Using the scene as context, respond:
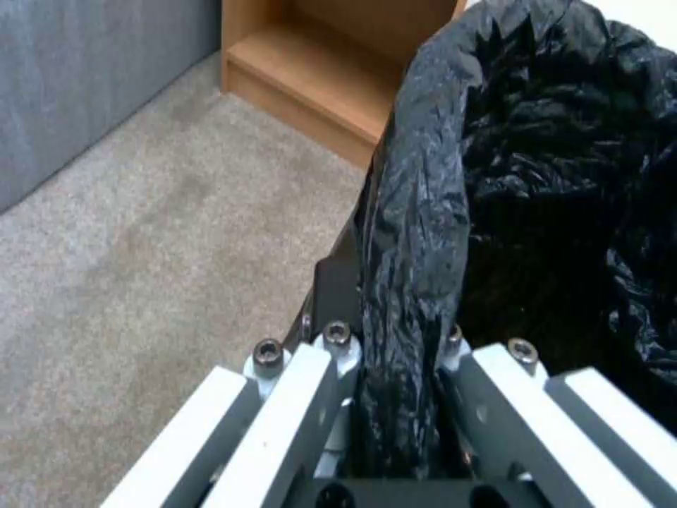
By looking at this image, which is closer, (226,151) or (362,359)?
(362,359)

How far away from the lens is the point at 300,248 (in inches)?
20.97

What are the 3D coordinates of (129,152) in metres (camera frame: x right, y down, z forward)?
(-0.330, -0.120, 0.541)

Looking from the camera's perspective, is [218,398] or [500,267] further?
[500,267]

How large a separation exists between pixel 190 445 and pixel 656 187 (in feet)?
0.725

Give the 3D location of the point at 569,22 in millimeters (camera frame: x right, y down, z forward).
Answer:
(99, -74, 146)

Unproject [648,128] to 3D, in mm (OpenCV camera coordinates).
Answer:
(146, -44, 160)

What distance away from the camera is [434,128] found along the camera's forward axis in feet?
0.367

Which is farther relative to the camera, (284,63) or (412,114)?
(284,63)

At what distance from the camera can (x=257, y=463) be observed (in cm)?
6.4

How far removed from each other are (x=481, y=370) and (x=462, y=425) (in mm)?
17

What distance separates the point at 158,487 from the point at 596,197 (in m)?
0.220

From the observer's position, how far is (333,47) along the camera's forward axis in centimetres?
77.6

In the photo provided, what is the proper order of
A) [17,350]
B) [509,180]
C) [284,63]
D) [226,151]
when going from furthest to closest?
[284,63]
[226,151]
[17,350]
[509,180]

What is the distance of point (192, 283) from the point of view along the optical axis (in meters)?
0.451

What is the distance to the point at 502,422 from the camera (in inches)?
3.00

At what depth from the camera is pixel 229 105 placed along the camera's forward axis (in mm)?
675

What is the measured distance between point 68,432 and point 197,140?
0.386 metres

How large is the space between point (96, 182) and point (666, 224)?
610 millimetres

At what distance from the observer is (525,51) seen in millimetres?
148

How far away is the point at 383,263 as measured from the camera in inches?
4.02

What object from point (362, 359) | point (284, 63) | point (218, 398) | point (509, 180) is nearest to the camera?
point (218, 398)

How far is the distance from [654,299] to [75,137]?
64.0 centimetres
